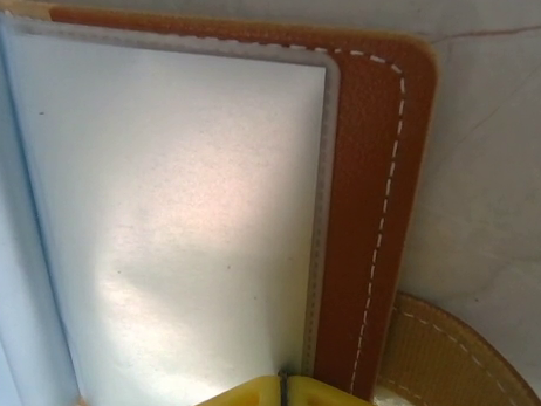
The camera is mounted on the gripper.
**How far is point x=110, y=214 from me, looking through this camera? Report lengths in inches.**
3.4 inches.

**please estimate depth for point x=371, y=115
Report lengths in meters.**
0.064 meters.

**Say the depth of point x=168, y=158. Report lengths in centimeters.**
7.7 centimeters.

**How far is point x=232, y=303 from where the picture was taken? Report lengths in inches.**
3.4 inches.

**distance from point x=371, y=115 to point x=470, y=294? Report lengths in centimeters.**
3.4 centimeters.

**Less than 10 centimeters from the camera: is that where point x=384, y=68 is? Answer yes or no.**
Yes.

